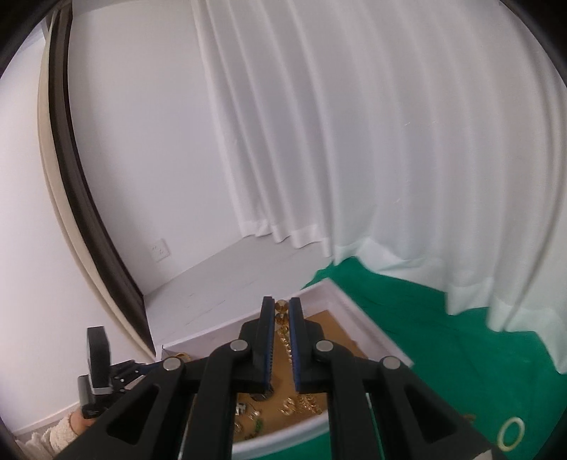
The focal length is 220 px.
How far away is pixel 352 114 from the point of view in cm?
46.1

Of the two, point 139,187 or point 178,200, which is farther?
point 178,200

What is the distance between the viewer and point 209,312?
704 mm

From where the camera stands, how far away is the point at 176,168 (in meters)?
0.856

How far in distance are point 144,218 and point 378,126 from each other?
0.945 m

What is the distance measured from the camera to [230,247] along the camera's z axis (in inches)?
43.56

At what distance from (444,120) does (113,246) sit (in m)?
1.201

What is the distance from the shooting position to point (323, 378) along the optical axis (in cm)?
6.9

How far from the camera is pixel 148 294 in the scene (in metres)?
0.902

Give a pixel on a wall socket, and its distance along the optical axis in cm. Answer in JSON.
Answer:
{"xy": [160, 250], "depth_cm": 90.9}

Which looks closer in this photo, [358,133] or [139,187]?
[358,133]

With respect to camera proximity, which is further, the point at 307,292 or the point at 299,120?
the point at 299,120

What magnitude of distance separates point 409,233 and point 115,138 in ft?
3.714

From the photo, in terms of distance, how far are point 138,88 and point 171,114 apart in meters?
0.220

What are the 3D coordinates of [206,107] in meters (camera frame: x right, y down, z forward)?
(-0.351, -0.642, 0.842)

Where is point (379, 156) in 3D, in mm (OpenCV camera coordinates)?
(251, -221, 486)

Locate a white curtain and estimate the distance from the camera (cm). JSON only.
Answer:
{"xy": [354, 142], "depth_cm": 49.9}

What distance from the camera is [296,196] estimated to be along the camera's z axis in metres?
0.807

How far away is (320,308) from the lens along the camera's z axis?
1.808ft

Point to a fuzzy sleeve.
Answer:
[57,437]
